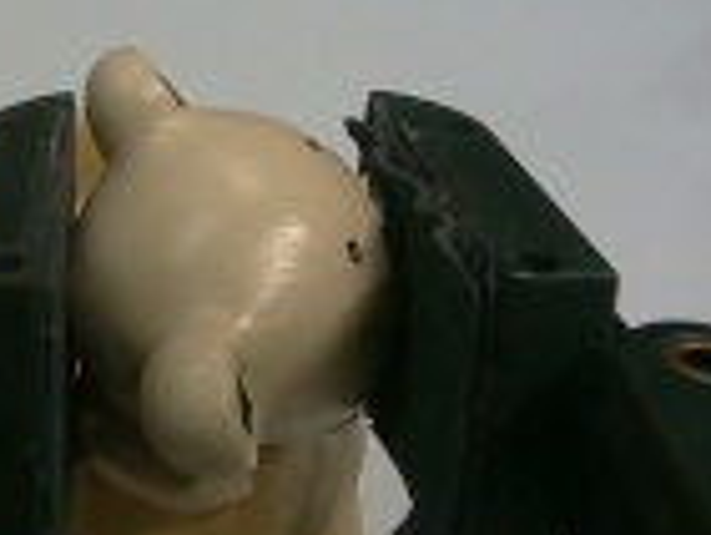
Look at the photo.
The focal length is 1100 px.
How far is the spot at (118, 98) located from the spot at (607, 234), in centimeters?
19.3 cm.
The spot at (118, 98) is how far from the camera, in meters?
0.104 m.
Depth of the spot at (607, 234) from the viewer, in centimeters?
27.9 cm.
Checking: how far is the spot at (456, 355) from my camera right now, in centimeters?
8.2 cm.
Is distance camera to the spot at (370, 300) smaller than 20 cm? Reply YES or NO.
YES.
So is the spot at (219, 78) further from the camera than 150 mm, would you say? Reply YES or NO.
YES.
